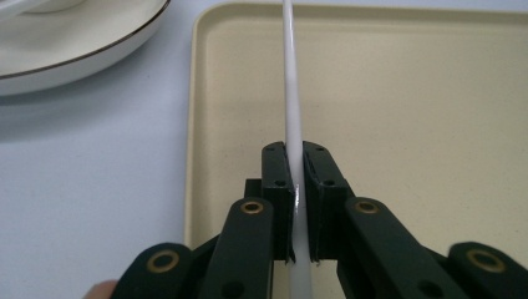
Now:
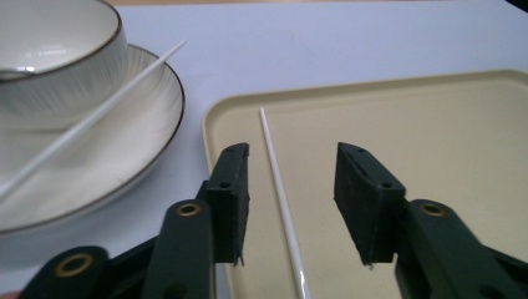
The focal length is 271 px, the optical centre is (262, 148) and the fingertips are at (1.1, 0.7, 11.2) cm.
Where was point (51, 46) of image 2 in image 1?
out of view
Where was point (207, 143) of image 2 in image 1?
[195, 53]
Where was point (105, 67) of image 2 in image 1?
out of view
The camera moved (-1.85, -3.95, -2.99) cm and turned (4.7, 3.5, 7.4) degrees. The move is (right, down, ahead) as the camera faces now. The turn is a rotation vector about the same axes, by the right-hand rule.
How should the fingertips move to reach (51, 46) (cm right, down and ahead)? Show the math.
Match in image 1: out of view, so can't triangulate
Depth ≈ 20.8 cm
Right of the camera ≈ -16.4 cm
Down from the camera ≈ -8.0 cm
From the fingertips = (right, down, depth) - fingertips = (-16.4, -8.0, 20.8) - (1.1, 0.7, 11.2) = (-17.5, -8.7, 9.6) cm
Between the fingers? no
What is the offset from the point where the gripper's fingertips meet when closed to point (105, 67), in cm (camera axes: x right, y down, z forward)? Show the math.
Match in image 1: out of view, so can't triangulate
Depth ≈ 16.8 cm
Right of the camera ≈ -9.9 cm
Down from the camera ≈ -5.1 cm
From the fingertips = (right, down, depth) - fingertips = (-9.9, -5.1, 16.8) - (1.1, 0.7, 11.2) = (-11.0, -5.8, 5.6) cm
Between the fingers? no
